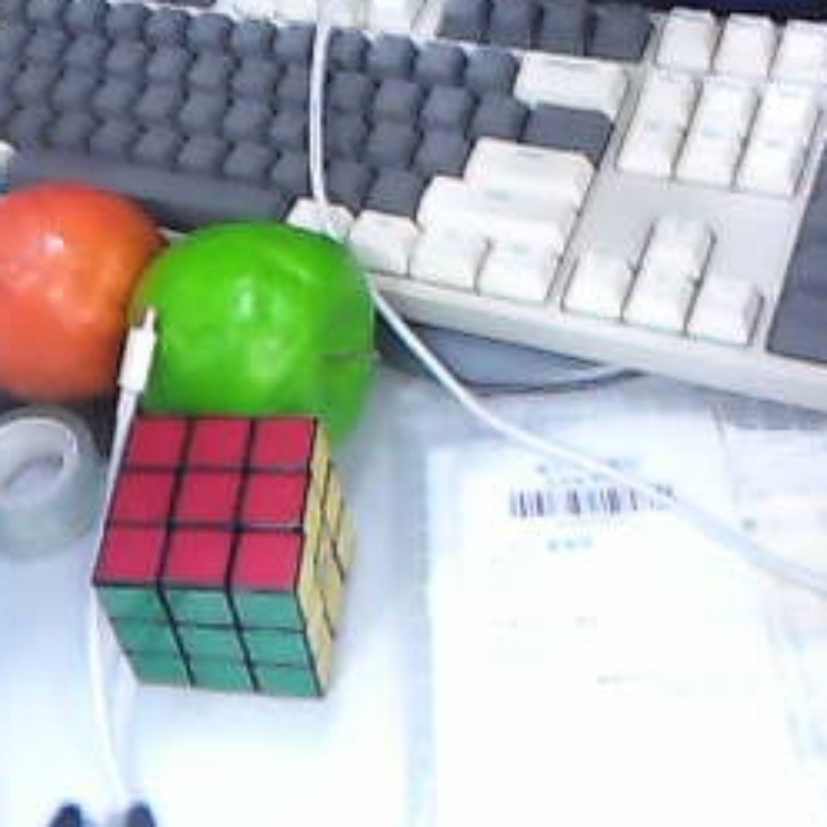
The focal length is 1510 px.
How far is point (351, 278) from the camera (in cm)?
47.5
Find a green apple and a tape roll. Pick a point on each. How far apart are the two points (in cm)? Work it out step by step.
Green apple: at (265, 301), depth ≈ 45.2 cm
Tape roll: at (35, 468), depth ≈ 50.7 cm
Difference in the image plane ≈ 9.6 cm
Depth difference = 50.7 - 45.2 = 5.5 cm
Straight-line distance = √(difference in the image plane² + depth difference²) = √(9.6² + 5.5²) = 11.1 cm
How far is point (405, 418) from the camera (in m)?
0.50
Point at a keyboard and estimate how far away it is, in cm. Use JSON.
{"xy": [805, 211], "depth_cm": 47.4}
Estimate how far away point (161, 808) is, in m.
0.43
